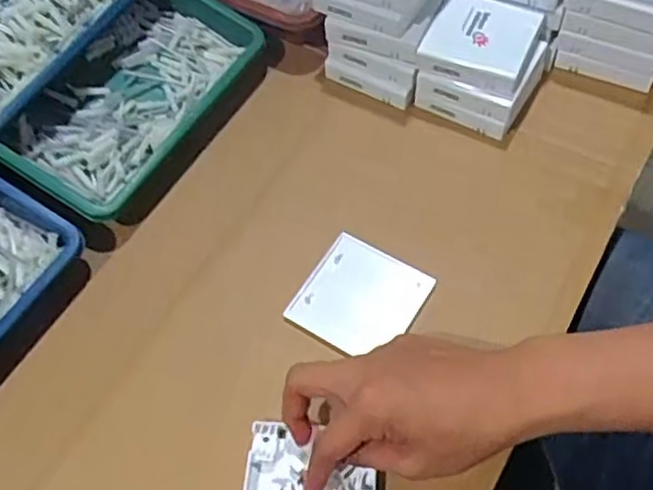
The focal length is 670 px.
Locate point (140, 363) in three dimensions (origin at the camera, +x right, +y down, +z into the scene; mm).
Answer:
(-141, 90, 509)

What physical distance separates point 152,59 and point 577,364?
1.489ft

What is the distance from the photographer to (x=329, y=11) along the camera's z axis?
580 mm

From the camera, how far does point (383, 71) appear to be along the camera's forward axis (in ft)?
1.947

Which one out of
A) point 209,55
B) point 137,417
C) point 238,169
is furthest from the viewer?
point 209,55

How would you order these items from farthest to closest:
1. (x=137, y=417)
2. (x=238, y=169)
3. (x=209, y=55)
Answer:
(x=209, y=55), (x=238, y=169), (x=137, y=417)

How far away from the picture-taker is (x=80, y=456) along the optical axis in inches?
18.79

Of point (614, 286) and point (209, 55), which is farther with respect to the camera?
point (209, 55)

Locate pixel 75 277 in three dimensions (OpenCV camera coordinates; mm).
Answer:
(-203, 26, 546)

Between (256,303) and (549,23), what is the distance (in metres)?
0.347

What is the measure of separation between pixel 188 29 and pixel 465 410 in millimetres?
441

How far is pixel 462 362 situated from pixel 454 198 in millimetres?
199

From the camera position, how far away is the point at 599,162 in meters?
0.570

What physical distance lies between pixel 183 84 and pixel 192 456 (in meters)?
0.329

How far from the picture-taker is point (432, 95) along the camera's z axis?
0.587 m

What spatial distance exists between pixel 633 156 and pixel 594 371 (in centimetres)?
25.8

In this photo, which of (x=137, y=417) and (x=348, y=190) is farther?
(x=348, y=190)

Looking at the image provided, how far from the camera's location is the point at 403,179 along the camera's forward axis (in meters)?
0.572

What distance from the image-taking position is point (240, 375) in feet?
1.693

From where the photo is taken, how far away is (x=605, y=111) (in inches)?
23.49

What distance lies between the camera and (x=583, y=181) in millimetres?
566

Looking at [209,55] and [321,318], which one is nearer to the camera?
[321,318]

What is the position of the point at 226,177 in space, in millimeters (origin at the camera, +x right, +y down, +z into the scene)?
(-82, -55, 552)
